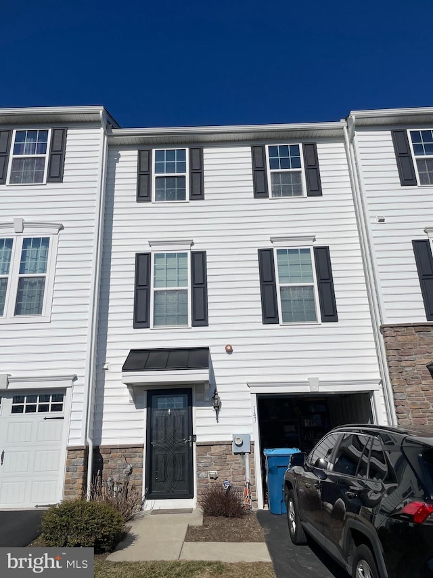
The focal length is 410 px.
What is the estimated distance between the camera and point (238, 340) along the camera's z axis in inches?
353

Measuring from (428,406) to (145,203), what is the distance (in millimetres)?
7658

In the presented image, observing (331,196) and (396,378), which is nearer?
(396,378)

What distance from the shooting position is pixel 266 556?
5379 millimetres

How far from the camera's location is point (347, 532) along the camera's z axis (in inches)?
146

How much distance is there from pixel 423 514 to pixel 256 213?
7997 mm

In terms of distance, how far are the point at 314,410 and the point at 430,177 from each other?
671 cm

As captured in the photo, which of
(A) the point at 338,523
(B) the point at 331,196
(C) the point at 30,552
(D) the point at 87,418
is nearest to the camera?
(A) the point at 338,523

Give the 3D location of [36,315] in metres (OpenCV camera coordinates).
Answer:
(-3.88, 0.57, 8.85)

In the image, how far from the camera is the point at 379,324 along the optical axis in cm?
875

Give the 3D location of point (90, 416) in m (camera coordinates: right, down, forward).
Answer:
(-2.55, 2.57, 8.28)

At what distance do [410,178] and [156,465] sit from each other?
864 cm

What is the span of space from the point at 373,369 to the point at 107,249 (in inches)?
259

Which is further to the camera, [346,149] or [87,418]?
[346,149]

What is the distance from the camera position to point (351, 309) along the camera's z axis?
9.22 meters

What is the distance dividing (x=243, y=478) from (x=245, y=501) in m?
0.45

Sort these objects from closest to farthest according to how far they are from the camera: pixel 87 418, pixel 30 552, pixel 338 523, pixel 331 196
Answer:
1. pixel 338 523
2. pixel 30 552
3. pixel 87 418
4. pixel 331 196

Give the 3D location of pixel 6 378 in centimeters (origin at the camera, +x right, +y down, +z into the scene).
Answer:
(-425, 181, 830)

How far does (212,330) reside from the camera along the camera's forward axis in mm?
9039

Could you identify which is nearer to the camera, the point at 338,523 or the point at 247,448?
the point at 338,523

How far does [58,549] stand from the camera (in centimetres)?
529

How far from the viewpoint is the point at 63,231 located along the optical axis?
947 centimetres

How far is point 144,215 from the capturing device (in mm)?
10000
